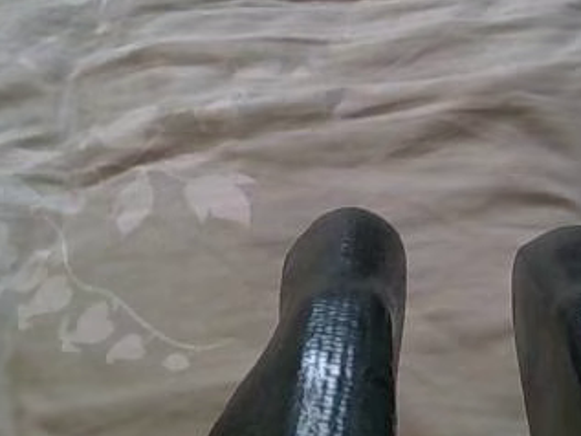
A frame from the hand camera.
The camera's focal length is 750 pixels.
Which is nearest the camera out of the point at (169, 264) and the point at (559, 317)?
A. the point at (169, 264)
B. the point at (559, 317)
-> B
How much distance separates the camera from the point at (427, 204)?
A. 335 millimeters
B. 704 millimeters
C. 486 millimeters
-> A
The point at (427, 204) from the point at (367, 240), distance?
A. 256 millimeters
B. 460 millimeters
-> A
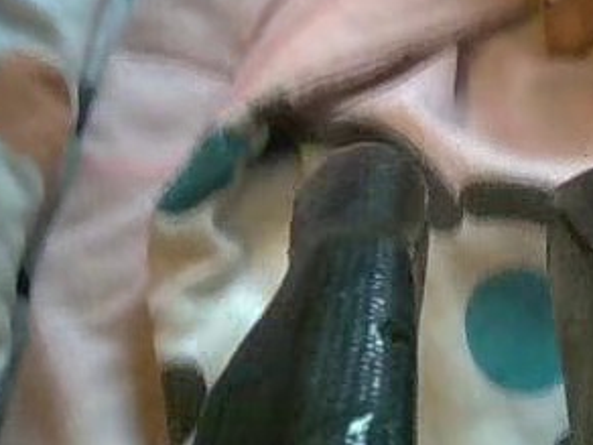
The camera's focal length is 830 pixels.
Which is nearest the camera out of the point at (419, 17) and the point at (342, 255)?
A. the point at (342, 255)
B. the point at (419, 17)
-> A
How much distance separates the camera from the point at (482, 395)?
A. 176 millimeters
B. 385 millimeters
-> A
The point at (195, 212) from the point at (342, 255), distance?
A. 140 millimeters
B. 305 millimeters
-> A
